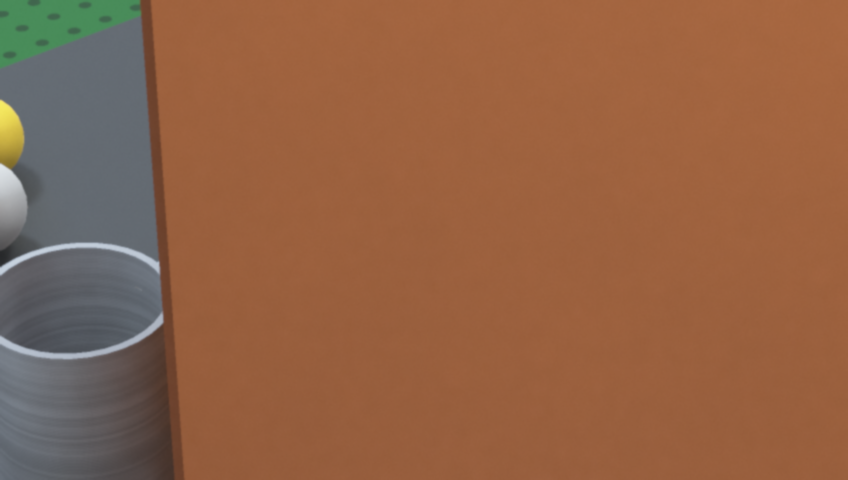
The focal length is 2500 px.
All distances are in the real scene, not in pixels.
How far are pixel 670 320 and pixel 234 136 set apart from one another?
0.400 feet

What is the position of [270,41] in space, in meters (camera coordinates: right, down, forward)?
(-0.036, -0.047, 0.594)

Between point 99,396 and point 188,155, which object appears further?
point 99,396

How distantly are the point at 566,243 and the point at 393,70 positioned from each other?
0.066 meters

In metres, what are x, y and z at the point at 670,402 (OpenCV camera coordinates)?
(0.064, 0.043, 0.654)

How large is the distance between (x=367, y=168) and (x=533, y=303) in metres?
0.058

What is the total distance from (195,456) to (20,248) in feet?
1.494

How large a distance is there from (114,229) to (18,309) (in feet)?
0.586

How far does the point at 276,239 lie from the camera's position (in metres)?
0.626

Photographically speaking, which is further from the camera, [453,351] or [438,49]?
[453,351]

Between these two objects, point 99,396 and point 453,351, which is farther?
point 99,396

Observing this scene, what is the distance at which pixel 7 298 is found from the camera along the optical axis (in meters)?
0.932

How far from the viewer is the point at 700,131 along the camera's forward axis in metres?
0.607

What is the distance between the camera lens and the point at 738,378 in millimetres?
649

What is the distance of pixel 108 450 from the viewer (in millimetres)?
908

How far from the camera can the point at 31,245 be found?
110.5 centimetres

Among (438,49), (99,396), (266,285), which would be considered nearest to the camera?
(438,49)

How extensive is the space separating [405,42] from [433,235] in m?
0.056

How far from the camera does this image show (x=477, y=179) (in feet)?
2.019

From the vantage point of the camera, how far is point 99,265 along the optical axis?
37.13 inches

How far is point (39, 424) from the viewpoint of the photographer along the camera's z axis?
90.1cm

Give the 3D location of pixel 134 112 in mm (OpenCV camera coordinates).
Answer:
(-139, -61, 1198)

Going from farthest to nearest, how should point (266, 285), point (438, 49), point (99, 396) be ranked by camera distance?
1. point (99, 396)
2. point (266, 285)
3. point (438, 49)
